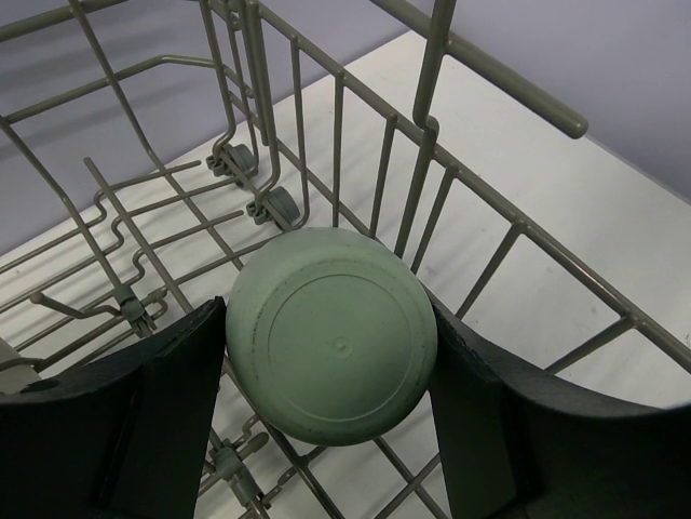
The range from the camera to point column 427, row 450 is 24 centimetres.
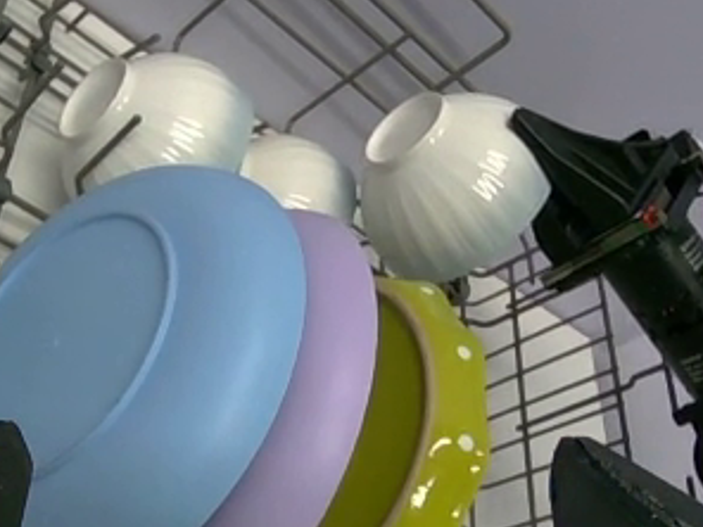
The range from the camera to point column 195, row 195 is 36 centimetres.
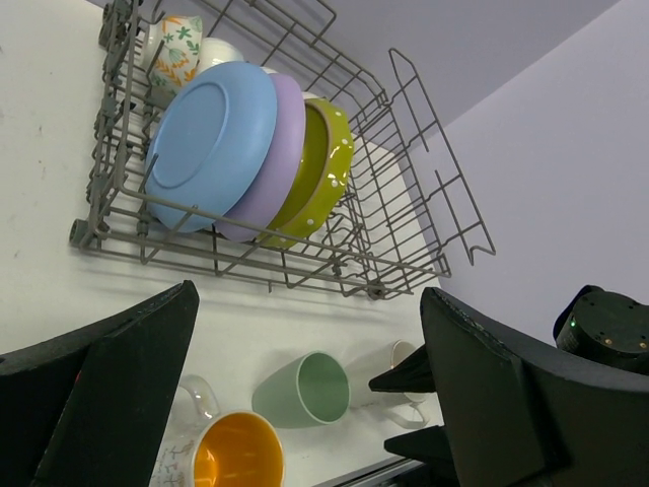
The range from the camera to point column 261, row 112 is 37 centimetres.
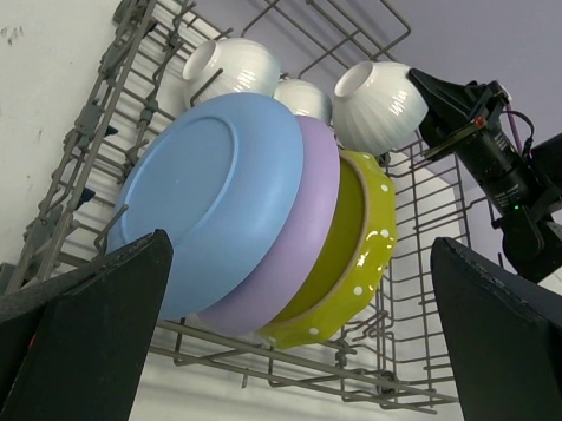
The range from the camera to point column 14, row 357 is 8 centimetres.
